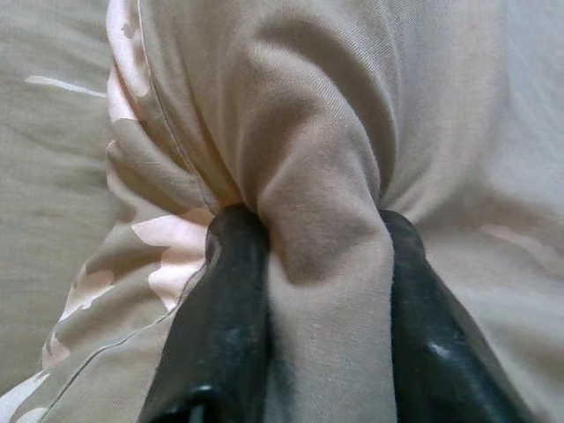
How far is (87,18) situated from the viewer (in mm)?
130

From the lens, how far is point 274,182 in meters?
0.069

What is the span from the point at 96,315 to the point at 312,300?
8.3cm

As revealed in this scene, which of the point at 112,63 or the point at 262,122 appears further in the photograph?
the point at 112,63

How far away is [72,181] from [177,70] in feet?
0.189

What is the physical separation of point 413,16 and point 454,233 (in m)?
0.061

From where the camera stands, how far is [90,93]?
0.125 m

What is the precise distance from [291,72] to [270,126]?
0.010 metres

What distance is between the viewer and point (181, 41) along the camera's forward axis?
8.8cm

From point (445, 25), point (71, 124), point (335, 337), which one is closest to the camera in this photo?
point (335, 337)

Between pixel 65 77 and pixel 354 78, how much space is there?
10.9 centimetres

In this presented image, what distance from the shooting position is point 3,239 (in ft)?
0.369

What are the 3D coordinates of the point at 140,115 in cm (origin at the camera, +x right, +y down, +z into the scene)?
(-4.6, -3.0, 11.2)

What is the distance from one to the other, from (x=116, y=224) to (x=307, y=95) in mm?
84

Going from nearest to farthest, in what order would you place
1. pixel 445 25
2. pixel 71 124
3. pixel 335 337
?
pixel 335 337
pixel 445 25
pixel 71 124

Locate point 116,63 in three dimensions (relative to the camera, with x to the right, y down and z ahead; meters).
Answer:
(-0.057, -0.050, 0.120)

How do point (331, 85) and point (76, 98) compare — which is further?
point (76, 98)

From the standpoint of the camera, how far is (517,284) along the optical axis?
107 millimetres

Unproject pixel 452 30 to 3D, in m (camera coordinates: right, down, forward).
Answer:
(0.047, -0.051, 0.100)

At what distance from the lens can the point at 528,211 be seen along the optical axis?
11.1 cm

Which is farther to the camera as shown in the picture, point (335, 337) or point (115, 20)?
point (115, 20)

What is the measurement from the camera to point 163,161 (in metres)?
0.108

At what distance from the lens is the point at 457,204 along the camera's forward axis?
0.102 metres
